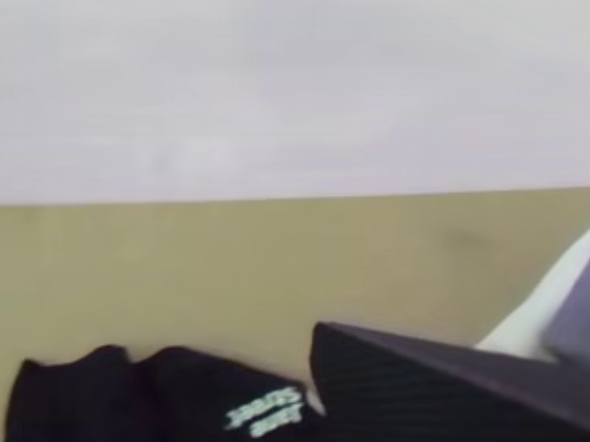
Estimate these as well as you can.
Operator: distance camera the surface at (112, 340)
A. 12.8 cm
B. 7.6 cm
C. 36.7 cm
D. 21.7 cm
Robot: C. 36.7 cm
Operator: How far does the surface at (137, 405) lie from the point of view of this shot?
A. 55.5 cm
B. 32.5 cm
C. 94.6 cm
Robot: B. 32.5 cm
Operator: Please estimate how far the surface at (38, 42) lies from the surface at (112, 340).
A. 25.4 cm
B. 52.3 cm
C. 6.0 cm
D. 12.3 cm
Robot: A. 25.4 cm
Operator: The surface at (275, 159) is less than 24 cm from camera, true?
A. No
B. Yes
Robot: A. No
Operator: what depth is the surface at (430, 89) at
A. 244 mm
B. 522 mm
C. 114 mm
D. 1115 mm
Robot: B. 522 mm
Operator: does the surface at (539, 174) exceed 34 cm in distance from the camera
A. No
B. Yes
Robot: B. Yes
